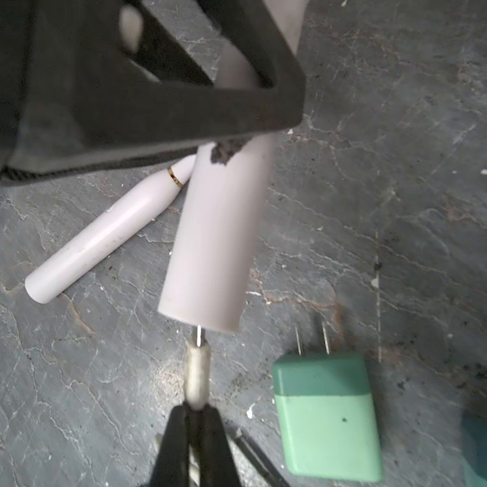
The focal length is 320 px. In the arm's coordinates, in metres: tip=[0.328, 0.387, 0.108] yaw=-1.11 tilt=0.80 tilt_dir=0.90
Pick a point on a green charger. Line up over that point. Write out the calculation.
Green charger: pixel (326, 410)
Where the gripper would land: (200, 422)
Offset right in the image ≈ 0.031 m
Offset up in the image ≈ -0.008 m (measured in the arm's xy plane; from this camera angle, the point appears above the landing spot)
Image right, in the arm's axes = (cos(yaw), sin(yaw)) = (cos(-1.11), sin(-1.11)) = (0.445, -0.896)
Image up, in the arm's axes = (-sin(yaw), cos(yaw)) = (0.896, 0.445)
Move = offset right * image right + offset up * image up = 0.031 * (0.445, -0.896) + (-0.008) * (0.896, 0.445) = (0.007, -0.031) m
Target = tip + move = (0.328, 0.387) + (0.007, -0.031) = (0.335, 0.356) m
Distance to move = sqrt(0.007^2 + (-0.031)^2) = 0.032 m
Lined up before moving (within 0.02 m)? 0.032 >= 0.02, so no
